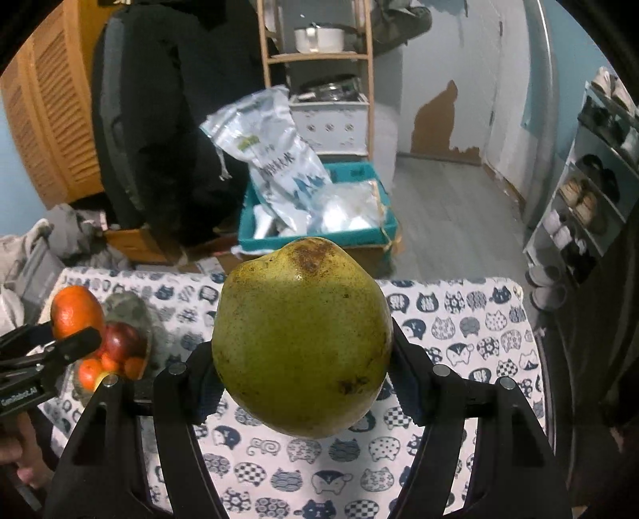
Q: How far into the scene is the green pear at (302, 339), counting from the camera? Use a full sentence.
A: From the viewpoint of this photo, the green pear at (302, 339) is 7.2 cm away.
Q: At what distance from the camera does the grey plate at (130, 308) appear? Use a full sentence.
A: Relative to the camera, the grey plate at (130, 308) sits at a depth of 40.4 cm.
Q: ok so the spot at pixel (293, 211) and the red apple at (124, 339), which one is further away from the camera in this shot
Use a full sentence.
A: Comparing the red apple at (124, 339) and the spot at pixel (293, 211), the more distant object is the spot at pixel (293, 211).
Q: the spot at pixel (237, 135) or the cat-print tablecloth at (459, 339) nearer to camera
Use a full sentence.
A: Weighing the spot at pixel (237, 135) against the cat-print tablecloth at (459, 339) for camera distance, the nearer is the cat-print tablecloth at (459, 339).
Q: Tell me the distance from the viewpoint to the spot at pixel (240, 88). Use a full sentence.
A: The spot at pixel (240, 88) appears at a camera distance of 51.8 cm.
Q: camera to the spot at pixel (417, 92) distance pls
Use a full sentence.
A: The spot at pixel (417, 92) lies at roughly 111.6 cm from the camera.
